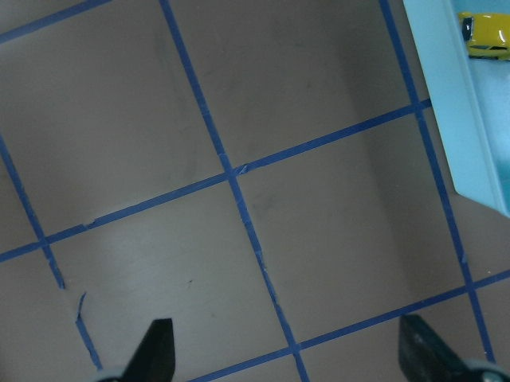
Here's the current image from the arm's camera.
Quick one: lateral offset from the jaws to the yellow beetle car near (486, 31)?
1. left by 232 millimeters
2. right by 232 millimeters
2

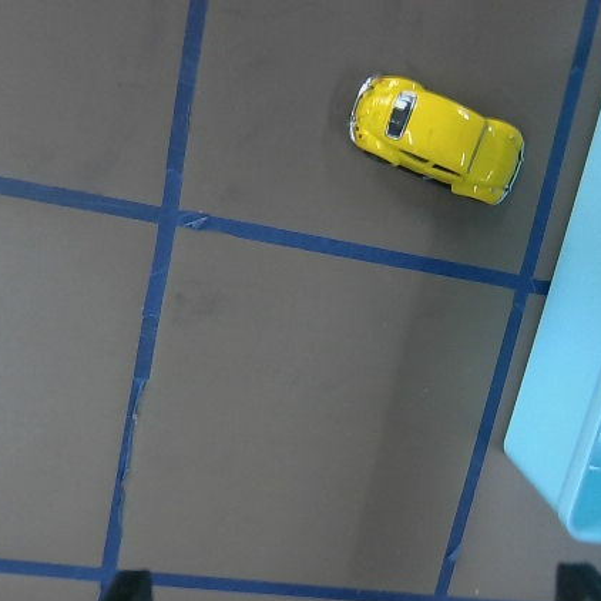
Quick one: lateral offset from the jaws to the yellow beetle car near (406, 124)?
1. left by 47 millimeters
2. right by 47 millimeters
2

